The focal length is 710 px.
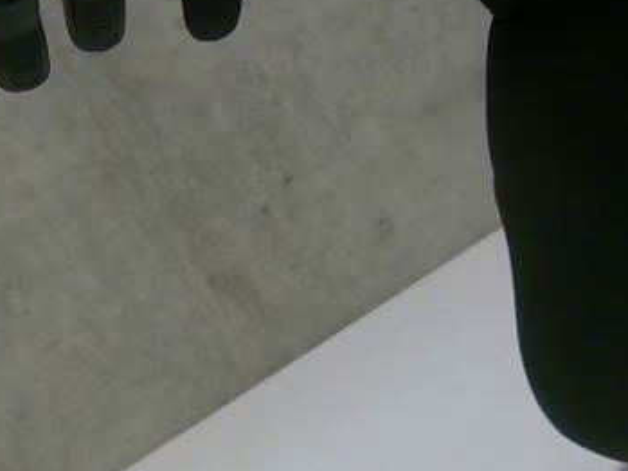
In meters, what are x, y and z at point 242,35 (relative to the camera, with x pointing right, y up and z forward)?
(-0.074, 0.200, 0.728)

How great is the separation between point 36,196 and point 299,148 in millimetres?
270

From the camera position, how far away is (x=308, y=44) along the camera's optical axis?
75.9 cm

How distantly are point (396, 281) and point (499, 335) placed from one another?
0.175 meters

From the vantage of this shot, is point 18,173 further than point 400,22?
No

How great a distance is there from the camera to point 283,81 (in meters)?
0.746

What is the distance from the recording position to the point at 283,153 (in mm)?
743

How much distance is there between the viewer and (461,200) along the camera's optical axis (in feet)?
2.714

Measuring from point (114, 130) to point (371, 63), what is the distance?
0.287 m

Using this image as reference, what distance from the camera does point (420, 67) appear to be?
0.812 metres

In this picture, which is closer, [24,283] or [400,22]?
[24,283]

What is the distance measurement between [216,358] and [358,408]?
17.1 cm

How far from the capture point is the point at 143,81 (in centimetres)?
68.7

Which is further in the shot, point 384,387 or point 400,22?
point 400,22

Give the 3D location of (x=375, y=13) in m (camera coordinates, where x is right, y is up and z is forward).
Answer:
(0.063, 0.235, 0.791)

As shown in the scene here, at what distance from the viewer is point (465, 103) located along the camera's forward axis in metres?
0.834

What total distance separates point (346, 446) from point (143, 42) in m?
0.424

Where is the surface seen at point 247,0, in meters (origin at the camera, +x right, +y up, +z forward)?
(-0.069, 0.234, 0.732)

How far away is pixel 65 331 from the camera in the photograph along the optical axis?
25.42 inches

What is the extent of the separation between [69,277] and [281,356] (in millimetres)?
231

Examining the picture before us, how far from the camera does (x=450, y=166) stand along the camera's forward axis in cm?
82.3
